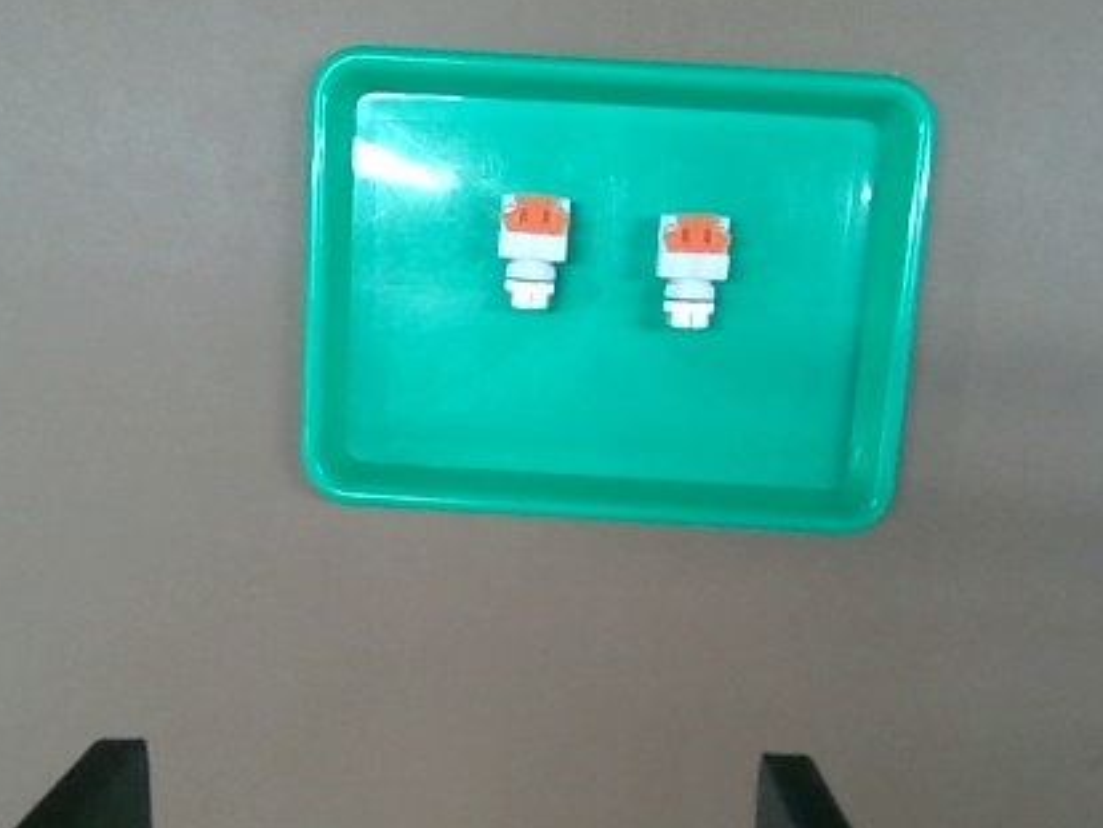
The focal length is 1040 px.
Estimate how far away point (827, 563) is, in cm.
61.7
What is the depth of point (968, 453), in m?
0.604
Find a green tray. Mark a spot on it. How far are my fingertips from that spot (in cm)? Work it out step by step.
Where the fingertips would meet: pixel (455, 811), depth ~ 16.4 cm
Green tray: pixel (462, 403), depth ~ 60.6 cm
Forward = object depth - fingertip depth = 60.6 - 16.4 = 44.2 cm
Right of the fingertips ~ -2.3 cm
Down from the fingertips ~ -7.3 cm
Total distance = sqrt(forward**2 + right**2 + down**2) = sqrt(44.2**2 + (-2.3)**2 + (-7.3)**2) = 44.9 cm
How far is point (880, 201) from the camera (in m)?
0.576
